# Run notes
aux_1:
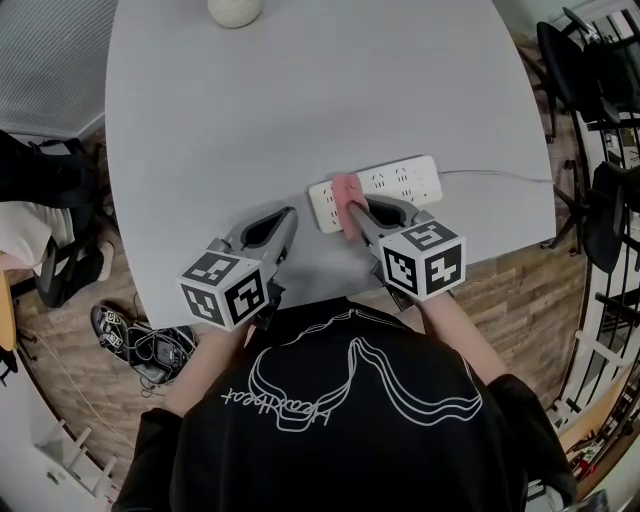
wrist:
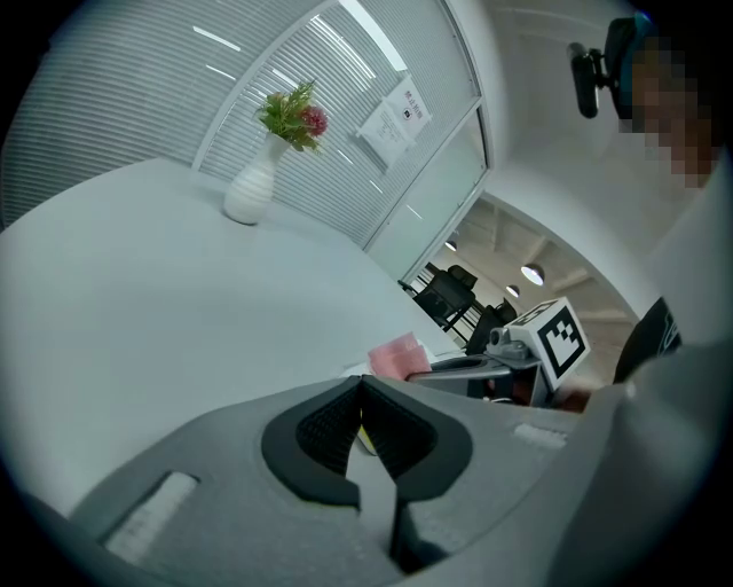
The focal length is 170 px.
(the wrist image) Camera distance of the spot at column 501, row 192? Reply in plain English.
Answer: The spot at column 501, row 192 lies at roughly 161.6 centimeters from the camera.
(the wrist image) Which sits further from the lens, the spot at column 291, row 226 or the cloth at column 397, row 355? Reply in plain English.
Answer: Between the cloth at column 397, row 355 and the spot at column 291, row 226, the more distant from the lens is the spot at column 291, row 226.
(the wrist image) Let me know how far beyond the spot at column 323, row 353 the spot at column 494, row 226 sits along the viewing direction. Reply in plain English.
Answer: The spot at column 494, row 226 is farther from the camera than the spot at column 323, row 353 by 350.9 centimeters.
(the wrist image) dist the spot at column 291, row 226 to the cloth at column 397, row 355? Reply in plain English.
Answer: The distance from the spot at column 291, row 226 to the cloth at column 397, row 355 is 53.5 centimeters.
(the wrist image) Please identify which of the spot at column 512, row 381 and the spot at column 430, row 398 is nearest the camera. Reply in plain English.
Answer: Between the spot at column 512, row 381 and the spot at column 430, row 398, the lens is nearest to the spot at column 430, row 398.
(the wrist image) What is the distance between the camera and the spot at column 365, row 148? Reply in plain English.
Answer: From the lens, the spot at column 365, row 148 is about 80.2 centimeters away.
